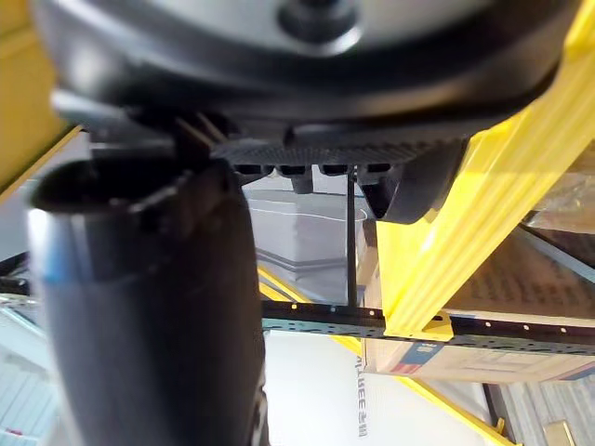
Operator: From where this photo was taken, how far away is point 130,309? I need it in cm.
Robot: 4.0
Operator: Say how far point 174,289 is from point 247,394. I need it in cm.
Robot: 3.3
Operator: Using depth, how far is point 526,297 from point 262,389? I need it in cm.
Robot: 56.0
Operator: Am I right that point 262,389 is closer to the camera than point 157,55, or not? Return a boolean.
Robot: false
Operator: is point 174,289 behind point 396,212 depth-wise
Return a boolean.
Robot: false
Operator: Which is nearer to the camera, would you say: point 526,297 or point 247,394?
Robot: point 247,394
